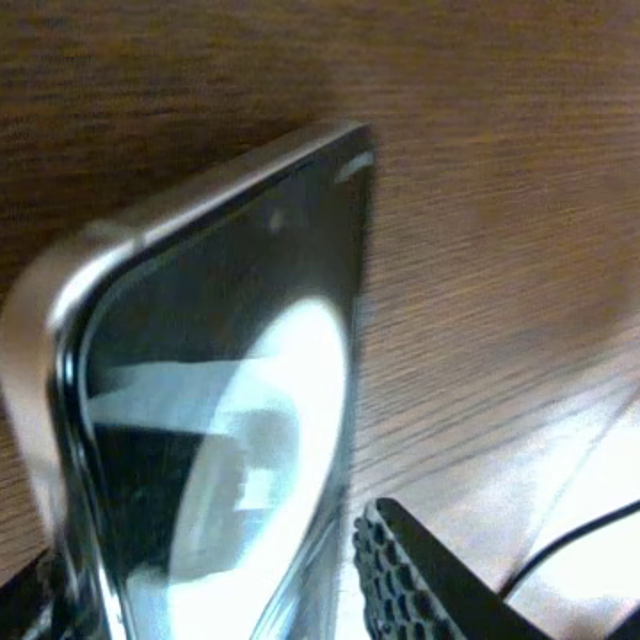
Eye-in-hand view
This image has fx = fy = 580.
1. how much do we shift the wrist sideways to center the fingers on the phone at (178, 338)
1.0 cm to the left
